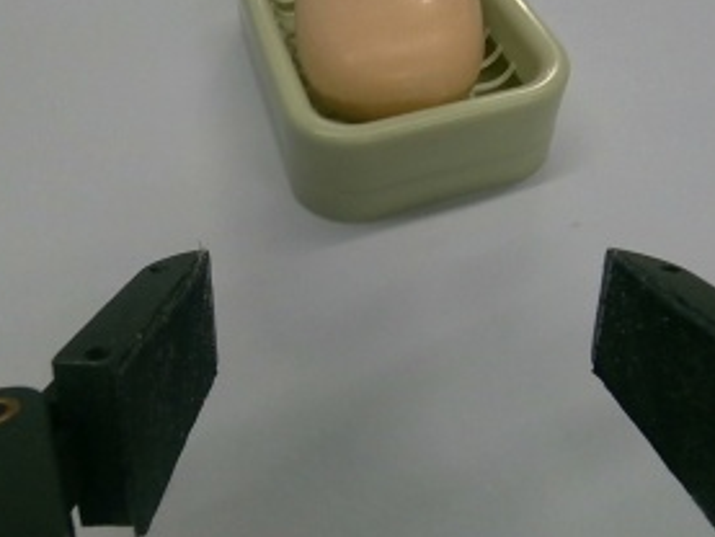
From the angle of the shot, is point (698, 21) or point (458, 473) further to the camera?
point (698, 21)

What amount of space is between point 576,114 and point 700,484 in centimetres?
14.3

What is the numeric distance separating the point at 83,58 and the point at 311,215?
0.124 metres

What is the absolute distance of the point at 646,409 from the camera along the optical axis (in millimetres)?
89

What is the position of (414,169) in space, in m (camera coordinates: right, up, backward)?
(0.016, 0.028, -0.159)

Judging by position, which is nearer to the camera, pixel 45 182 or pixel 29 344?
pixel 29 344

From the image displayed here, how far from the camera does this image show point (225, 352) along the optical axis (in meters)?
0.149

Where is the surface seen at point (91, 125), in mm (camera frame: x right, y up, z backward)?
(-95, 51, -196)

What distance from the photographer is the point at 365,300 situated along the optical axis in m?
0.156

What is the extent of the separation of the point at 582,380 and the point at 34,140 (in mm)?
192

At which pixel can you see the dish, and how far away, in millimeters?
(419, 158), 157 millimeters

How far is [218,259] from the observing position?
16.5 cm

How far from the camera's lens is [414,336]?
15.0 cm

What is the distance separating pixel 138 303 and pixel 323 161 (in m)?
0.085

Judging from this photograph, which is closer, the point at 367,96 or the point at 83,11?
the point at 367,96

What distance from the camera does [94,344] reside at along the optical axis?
0.225ft

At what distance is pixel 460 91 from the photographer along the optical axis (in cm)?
16.2

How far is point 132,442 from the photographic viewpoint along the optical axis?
6.8 centimetres
